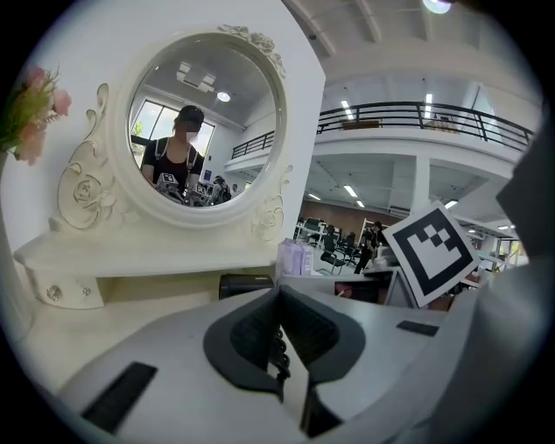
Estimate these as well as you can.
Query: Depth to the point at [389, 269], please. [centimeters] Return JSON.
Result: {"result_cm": 7.5}
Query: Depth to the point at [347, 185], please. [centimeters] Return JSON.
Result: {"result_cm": 401.8}
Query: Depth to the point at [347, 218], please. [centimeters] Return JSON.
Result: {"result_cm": 502.0}
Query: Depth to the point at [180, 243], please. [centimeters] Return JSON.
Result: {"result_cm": 27.9}
